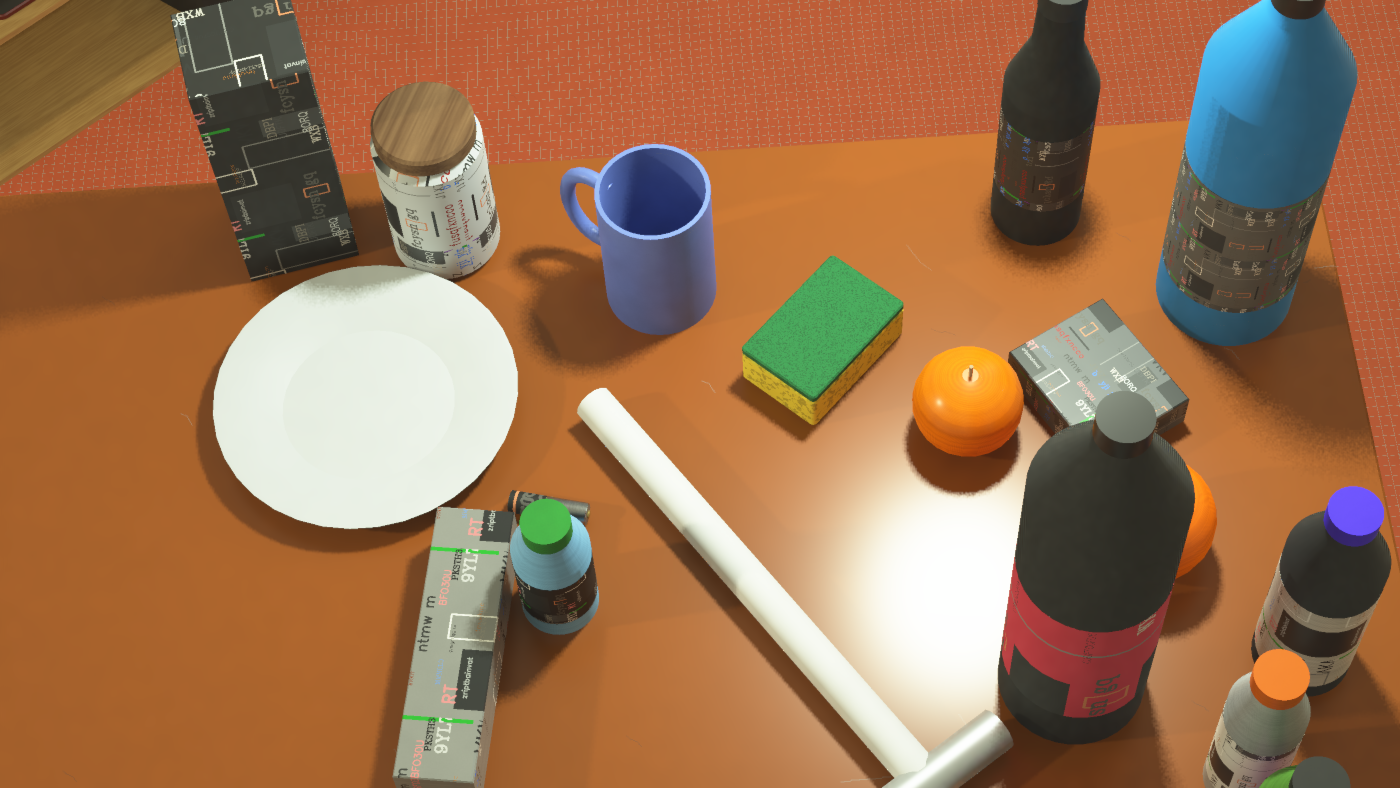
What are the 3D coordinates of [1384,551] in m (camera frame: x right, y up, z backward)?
(0.378, -0.087, -1.400)

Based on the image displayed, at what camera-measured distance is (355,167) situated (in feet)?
9.487

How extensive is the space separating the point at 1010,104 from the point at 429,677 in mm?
500

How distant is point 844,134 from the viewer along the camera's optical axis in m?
2.889

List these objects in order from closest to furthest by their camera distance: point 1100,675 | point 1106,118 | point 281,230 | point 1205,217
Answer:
point 1100,675, point 1205,217, point 281,230, point 1106,118

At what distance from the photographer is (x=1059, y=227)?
166.6 cm

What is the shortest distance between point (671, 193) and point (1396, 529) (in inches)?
49.11

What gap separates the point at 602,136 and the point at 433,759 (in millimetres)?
1520

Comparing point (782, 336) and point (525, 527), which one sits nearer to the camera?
point (525, 527)

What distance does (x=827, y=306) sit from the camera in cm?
161.9

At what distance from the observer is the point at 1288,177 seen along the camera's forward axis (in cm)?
147.5

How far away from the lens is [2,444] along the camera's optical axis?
64.24 inches

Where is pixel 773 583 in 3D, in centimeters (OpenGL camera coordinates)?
(4.4, -11.5, -153.4)

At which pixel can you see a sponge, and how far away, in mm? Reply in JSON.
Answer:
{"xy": [822, 339], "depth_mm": 1606}

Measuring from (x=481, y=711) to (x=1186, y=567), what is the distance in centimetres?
42.7

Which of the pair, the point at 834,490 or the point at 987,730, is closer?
the point at 987,730

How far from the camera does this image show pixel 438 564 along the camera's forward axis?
1.532 m

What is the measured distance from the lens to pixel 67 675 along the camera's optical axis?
5.074ft

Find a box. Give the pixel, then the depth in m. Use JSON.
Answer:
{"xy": [264, 134], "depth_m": 1.563}
